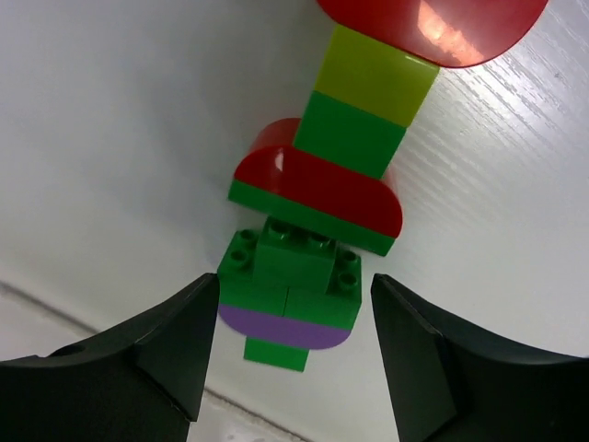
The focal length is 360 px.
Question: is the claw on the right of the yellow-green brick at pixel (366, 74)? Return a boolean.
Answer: False

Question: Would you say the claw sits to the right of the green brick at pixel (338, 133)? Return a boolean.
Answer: False

